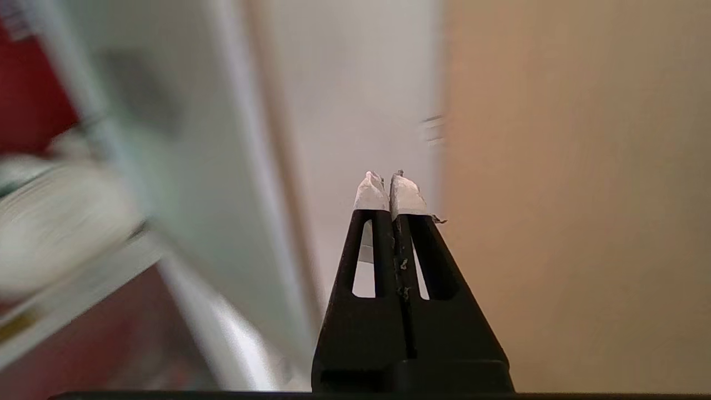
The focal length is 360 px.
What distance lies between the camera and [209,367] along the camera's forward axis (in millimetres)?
989

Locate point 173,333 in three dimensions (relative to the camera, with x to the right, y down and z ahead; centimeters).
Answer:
(-45.0, 32.0, 86.7)

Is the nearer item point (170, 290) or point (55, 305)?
point (55, 305)

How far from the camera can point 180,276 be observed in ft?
2.767

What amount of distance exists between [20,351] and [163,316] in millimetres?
257

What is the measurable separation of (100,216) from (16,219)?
0.402 ft

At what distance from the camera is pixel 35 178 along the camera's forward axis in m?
0.625

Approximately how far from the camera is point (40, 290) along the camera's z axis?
2.112 ft

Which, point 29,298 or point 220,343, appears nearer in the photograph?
point 29,298

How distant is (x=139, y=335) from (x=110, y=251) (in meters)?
0.208

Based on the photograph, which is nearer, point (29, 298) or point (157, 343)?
point (29, 298)

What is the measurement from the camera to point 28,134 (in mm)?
681

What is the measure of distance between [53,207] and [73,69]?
0.822ft

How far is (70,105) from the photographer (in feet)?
2.358

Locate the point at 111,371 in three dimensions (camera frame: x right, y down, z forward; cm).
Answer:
(-52.5, 36.3, 75.6)

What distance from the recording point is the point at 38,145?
0.695 meters

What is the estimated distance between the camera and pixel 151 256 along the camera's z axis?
30.77 inches
